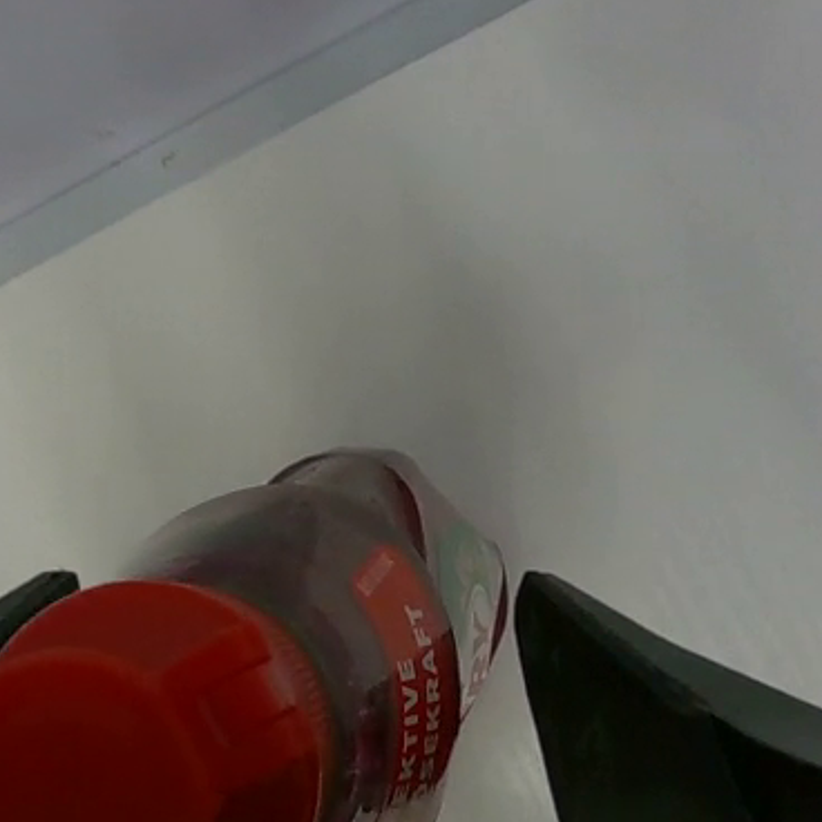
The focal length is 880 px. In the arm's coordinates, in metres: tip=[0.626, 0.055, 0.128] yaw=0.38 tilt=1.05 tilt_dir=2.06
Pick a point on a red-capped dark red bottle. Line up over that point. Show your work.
Red-capped dark red bottle: at (354, 675)
Where the gripper would land: (293, 597)
Gap right in the image ≈ 0.019 m
Gap up in the image ≈ -0.010 m
Image right, in the arm's axes = (cos(yaw), sin(yaw)) = (cos(0.38), sin(0.38)) = (0.929, 0.371)
Image up, in the arm's axes = (-sin(yaw), cos(yaw)) = (-0.371, 0.929)
Move = gap right × image right + gap up × image up = 0.019 × (0.929, 0.371) + (-0.010) × (-0.371, 0.929) = (0.021, -0.002) m
Goal = tip + move = (0.626, 0.055) + (0.021, -0.002) = (0.647, 0.053) m
Length of the move = √(0.021² + (-0.002)²) = 0.021 m
Lined up to begin with (within 0.02 m)? 0.021 ≥ 0.02, so no
